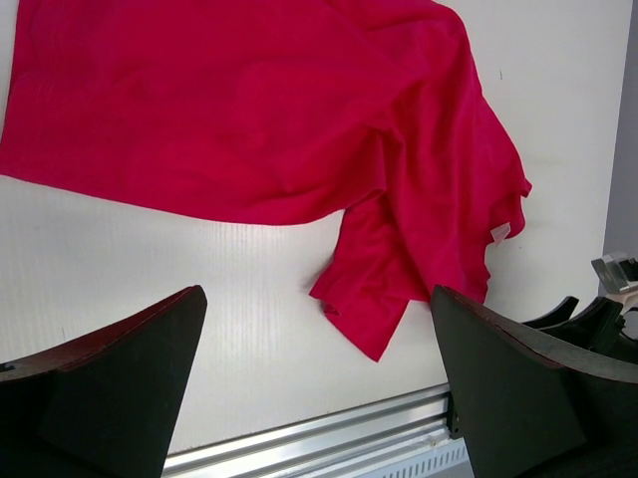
The depth of the surface at (414, 428) minus the depth of the surface at (163, 70) comes out to 19 centimetres.
The distance between the lens and the surface at (232, 366) is 39 centimetres.
For the surface at (503, 141) versus the surface at (389, 49), closer to the camera is the surface at (389, 49).
Measured from the camera, the surface at (87, 457) is 8 centimetres away.
Between the surface at (163, 70) and the surface at (401, 37), the distance is 23 centimetres.
From where the picture was taken, the surface at (401, 37) is about 39 centimetres away.
